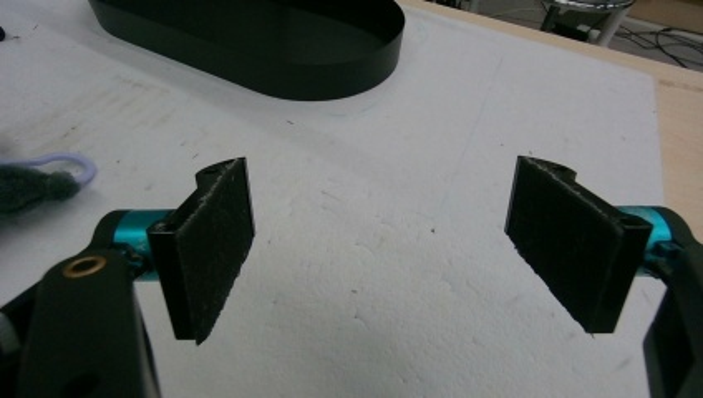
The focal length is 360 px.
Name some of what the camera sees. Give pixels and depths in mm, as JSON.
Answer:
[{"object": "black oval tray", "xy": [332, 78], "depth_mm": 250}]

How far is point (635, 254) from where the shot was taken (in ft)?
0.237

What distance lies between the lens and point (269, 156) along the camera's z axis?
0.224 meters

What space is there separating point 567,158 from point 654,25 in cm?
233.0

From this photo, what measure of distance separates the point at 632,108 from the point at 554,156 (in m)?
0.102

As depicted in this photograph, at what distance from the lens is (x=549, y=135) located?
25.2 cm

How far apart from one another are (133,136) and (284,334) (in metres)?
0.165

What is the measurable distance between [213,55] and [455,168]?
0.623 feet

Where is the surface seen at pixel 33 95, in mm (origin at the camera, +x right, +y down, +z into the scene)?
(-222, -72, 251)

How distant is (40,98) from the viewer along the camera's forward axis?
249 mm

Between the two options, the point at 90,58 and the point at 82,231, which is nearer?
the point at 82,231

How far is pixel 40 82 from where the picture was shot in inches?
10.30

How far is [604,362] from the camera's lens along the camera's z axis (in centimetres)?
15.5

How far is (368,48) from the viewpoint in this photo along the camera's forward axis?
31.2 cm

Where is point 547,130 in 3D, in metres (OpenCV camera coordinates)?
(0.140, -0.049, 0.255)

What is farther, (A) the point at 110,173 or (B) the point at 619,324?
(A) the point at 110,173

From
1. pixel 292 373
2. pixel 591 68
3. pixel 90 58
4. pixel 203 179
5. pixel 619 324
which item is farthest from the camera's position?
pixel 591 68

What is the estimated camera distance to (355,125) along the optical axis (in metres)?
0.248
